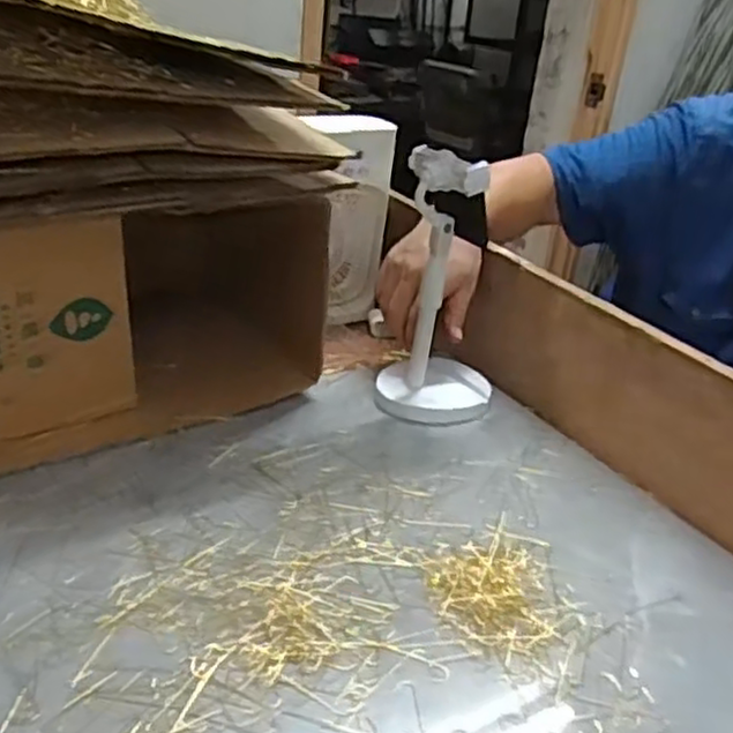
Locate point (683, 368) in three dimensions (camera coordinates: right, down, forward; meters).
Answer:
(0.280, 0.002, 0.709)

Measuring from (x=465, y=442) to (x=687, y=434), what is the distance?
0.698ft

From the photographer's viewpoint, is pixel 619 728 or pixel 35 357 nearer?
pixel 619 728

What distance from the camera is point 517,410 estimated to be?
868mm

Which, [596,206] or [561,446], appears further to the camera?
[596,206]

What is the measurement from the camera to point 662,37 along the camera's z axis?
1.611m

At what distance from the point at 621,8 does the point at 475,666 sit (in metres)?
1.394

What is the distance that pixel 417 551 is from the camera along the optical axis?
646mm

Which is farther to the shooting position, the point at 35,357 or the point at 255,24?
the point at 255,24

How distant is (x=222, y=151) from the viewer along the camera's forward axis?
25.70 inches

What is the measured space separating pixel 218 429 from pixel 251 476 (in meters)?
0.083

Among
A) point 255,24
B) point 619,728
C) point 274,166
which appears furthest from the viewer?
point 255,24

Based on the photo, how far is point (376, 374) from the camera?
89.3 centimetres

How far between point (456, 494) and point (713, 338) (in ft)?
1.953

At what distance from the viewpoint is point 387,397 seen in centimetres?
84.6

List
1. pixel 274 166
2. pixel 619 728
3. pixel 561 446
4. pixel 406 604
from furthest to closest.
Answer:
pixel 561 446, pixel 274 166, pixel 406 604, pixel 619 728

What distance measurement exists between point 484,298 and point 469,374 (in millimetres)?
90

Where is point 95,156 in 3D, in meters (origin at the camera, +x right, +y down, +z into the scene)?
(-0.211, -0.163, 0.624)

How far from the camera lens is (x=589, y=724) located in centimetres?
52.1

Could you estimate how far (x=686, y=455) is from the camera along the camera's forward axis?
73.9 cm

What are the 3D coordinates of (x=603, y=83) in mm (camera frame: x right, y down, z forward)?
(470, -561, 1591)

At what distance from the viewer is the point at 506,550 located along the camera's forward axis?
25.57 inches

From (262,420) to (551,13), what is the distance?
1.318 metres
